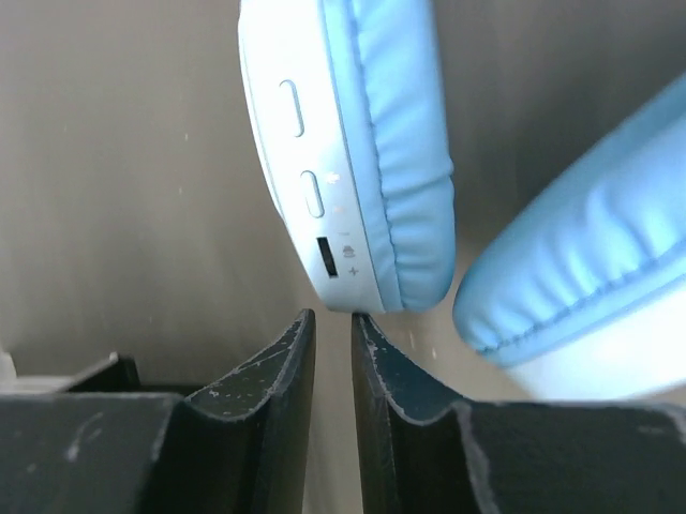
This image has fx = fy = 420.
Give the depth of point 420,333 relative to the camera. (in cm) 19.4
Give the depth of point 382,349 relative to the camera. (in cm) 10.3
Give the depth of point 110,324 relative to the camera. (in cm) 25.3
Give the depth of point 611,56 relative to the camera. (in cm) 14.8
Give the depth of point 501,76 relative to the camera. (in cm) 16.0
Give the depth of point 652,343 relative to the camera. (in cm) 10.4
